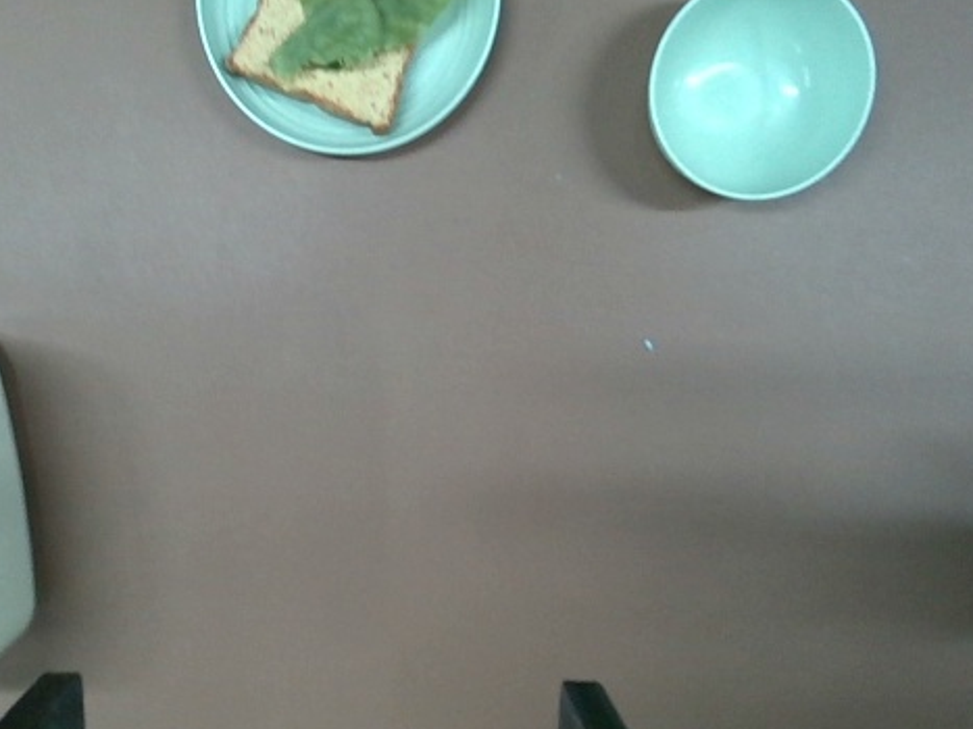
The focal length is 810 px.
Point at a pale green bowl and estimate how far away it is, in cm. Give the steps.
Position in the image: (763, 78)
Edges: (651, 83), (874, 83)
Apparent size = 874 - 651 = 223 px
Actual size ~ 13.0 cm
Distance from the camera = focal length * actual size / apparent size = 810 * 13.0 / 223 = 47.2 cm
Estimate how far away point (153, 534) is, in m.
0.61
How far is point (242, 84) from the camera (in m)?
0.54
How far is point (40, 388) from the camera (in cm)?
59.9
